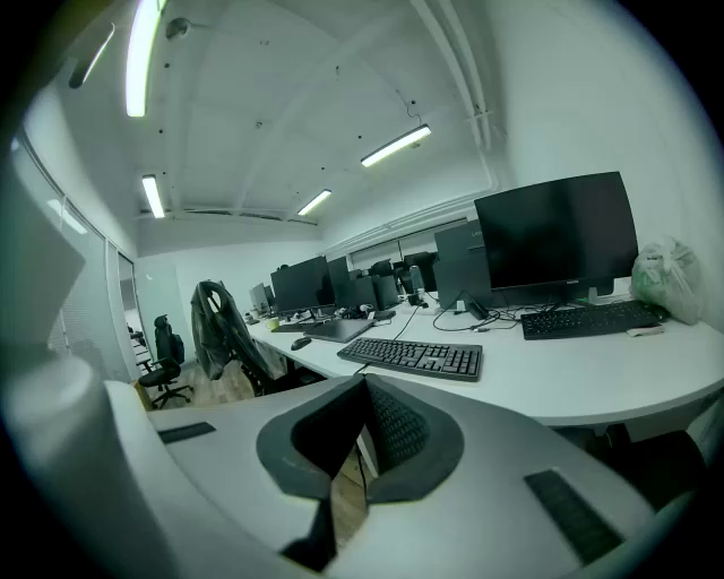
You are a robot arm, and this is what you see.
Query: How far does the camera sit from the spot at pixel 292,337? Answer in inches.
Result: 37.9 in.
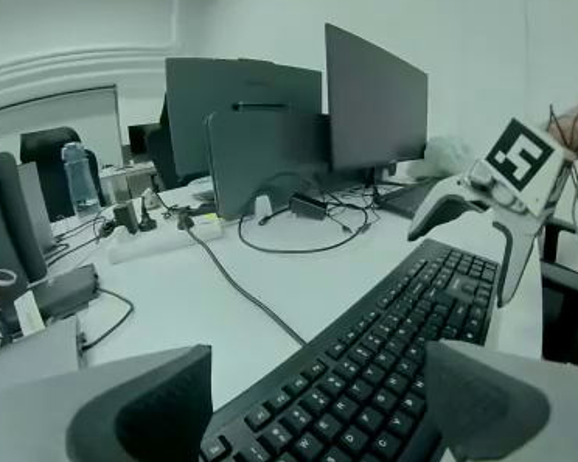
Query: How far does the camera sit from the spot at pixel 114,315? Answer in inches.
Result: 11.2 in.
